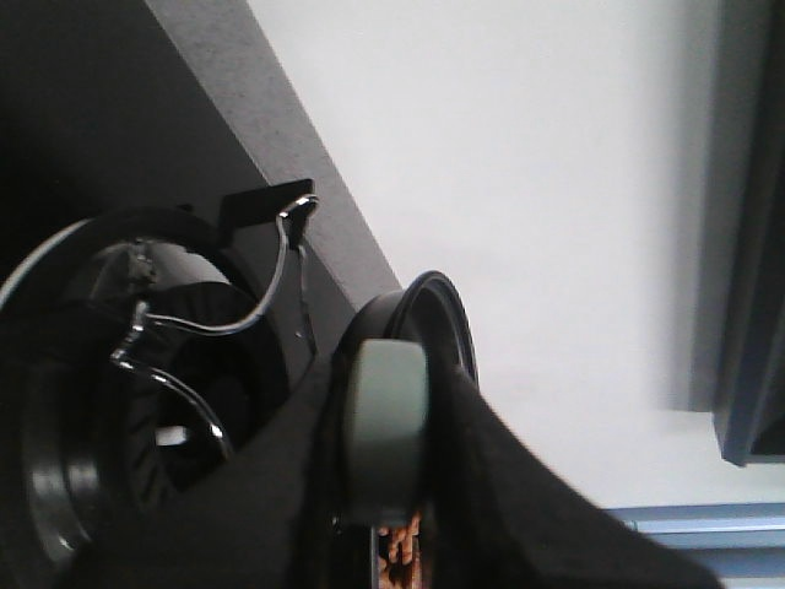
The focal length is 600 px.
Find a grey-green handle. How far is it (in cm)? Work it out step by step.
Position in the image: (384, 417)
Edges: (377, 526), (389, 338)
Apparent span = √((389 − 377)² + (526 − 338)²) = 188 px
Real span ≈ 3.3 cm
Depth = focal length × real span / apparent span = 600 × 3.3 / 188 = 10.5 cm
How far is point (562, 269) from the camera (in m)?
0.57
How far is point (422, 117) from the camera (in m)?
0.45
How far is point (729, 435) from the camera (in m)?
0.70
